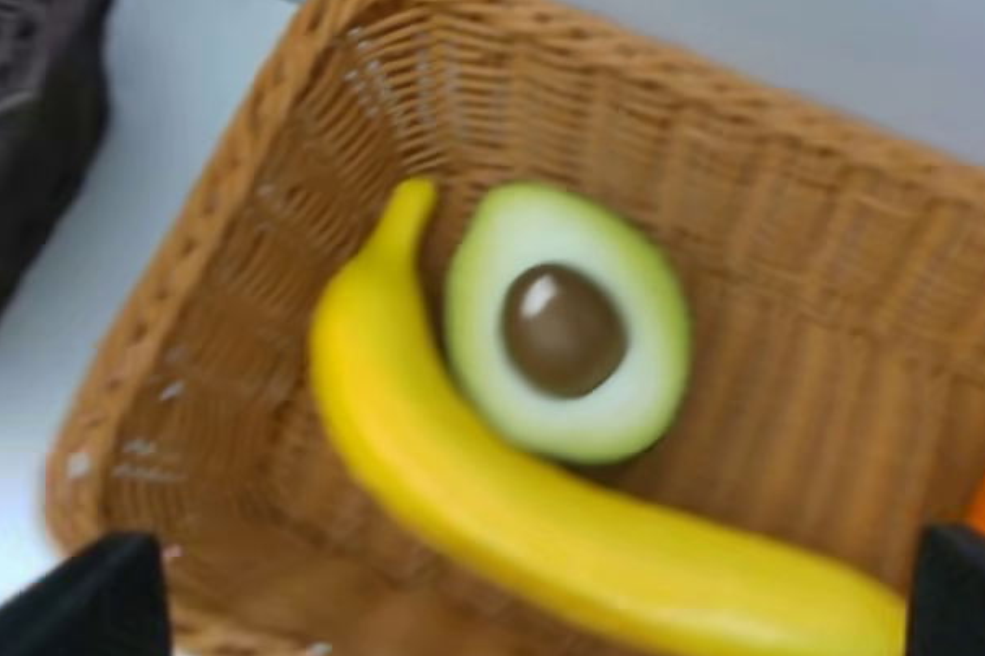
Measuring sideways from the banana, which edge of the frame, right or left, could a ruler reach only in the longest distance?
left

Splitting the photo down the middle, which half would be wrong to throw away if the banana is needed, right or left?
right

